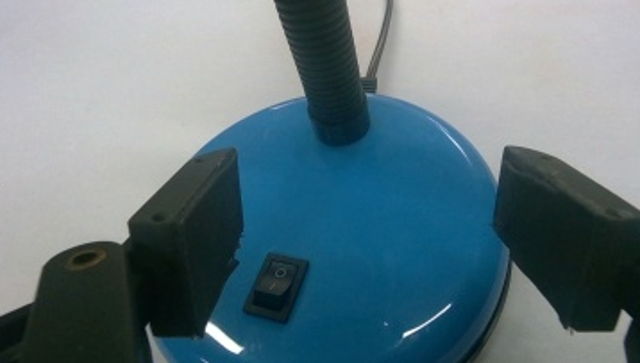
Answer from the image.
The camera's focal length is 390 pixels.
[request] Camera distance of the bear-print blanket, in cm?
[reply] Bear-print blanket not found.
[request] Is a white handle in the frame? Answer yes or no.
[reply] No.
[request] Point to a black rocker switch, then give the depth in cm.
[reply] <277, 285>, 12.1cm
